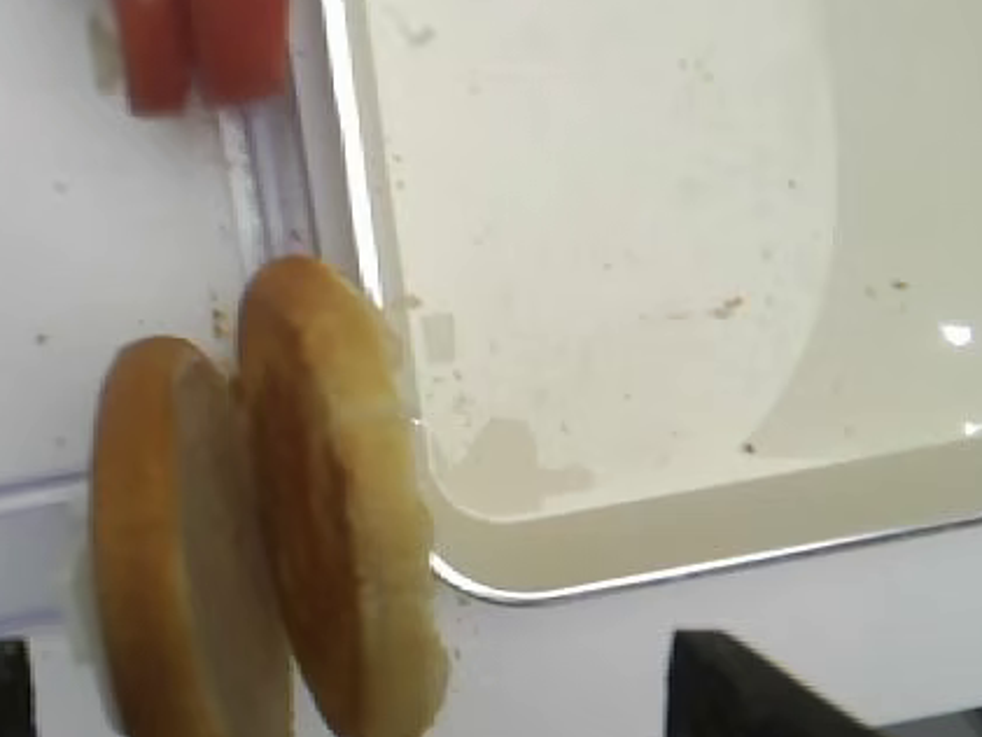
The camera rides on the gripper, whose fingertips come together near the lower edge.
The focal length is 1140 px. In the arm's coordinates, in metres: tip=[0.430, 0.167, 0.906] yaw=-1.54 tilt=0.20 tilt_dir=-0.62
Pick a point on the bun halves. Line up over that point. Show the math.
Bun halves: pixel (248, 539)
Where the gripper would land: (298, 548)
Offset right in the picture ≈ -0.007 m
Offset up in the picture ≈ -0.005 m
Picture right, in the arm's axes = (cos(yaw), sin(yaw)) = (cos(-1.54), sin(-1.54)) = (0.031, -1.000)
Picture up, in the arm's axes = (-sin(yaw), cos(yaw)) = (1.000, 0.031)
Move = offset right × picture right + offset up × picture up = -0.007 × (0.031, -1.000) + (-0.005) × (1.000, 0.031) = (-0.005, 0.007) m
New position = tip + move = (0.430, 0.167) + (-0.005, 0.007) = (0.425, 0.174) m
Length of the move = √((-0.005)² + 0.007²) = 0.009 m
Already lined up (within 0.02 m)? 0.009 < 0.02, so yes
